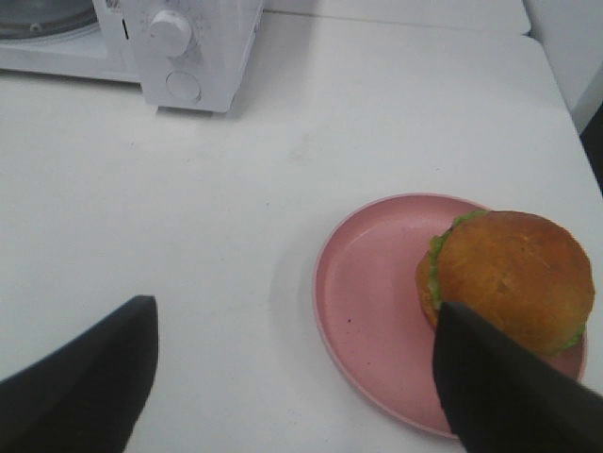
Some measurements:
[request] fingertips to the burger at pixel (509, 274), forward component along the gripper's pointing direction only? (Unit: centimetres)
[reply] 16.3 cm.
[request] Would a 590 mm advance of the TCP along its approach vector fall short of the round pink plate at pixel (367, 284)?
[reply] No.
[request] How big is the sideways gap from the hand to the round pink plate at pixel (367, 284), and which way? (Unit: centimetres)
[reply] Right: 6.0 cm.
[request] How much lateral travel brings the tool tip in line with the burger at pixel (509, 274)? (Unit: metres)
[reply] Right: 0.135 m.
